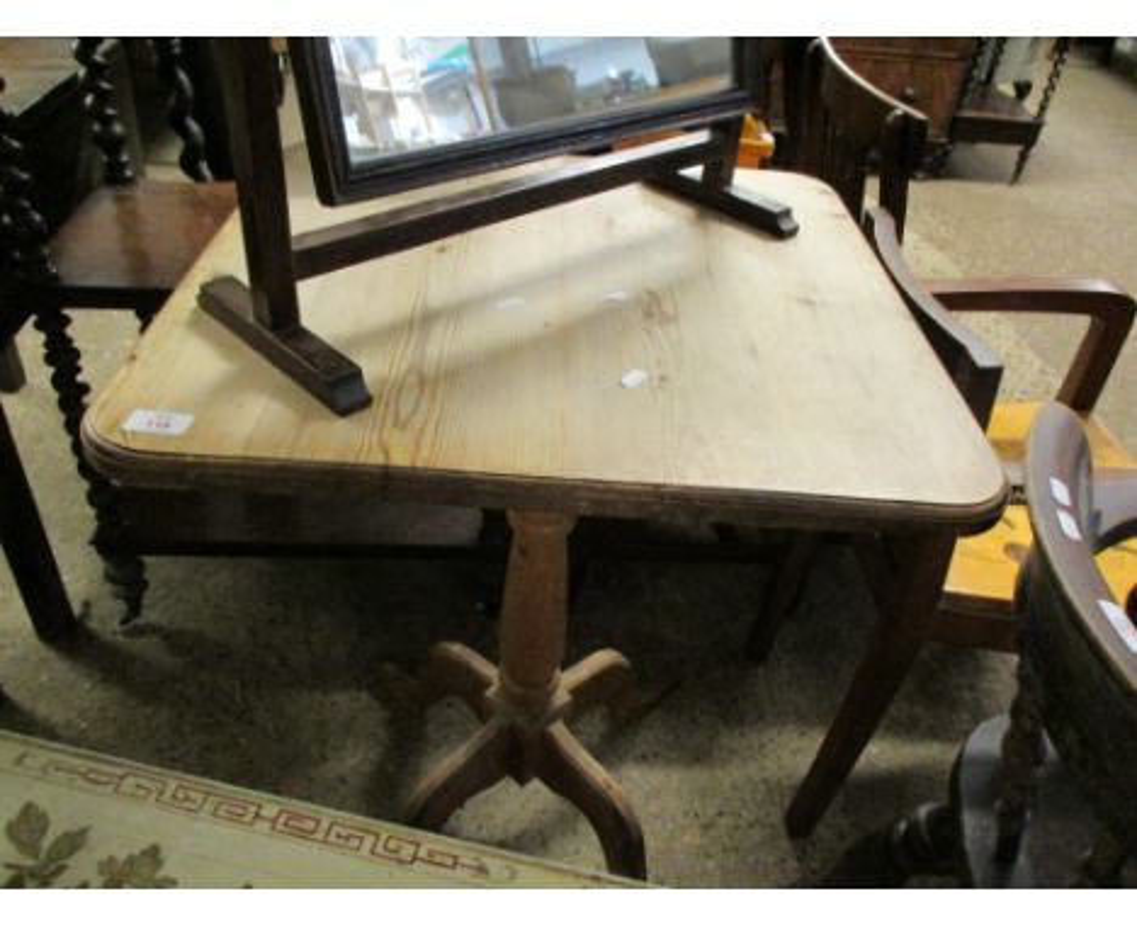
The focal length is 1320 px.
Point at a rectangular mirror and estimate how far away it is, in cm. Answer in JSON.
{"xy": [501, 100], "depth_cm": 119.0}
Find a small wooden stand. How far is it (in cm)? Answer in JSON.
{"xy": [414, 224], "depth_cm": 120.8}
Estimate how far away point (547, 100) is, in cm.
121.7
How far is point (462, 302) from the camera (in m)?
1.25
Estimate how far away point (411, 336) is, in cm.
119.5
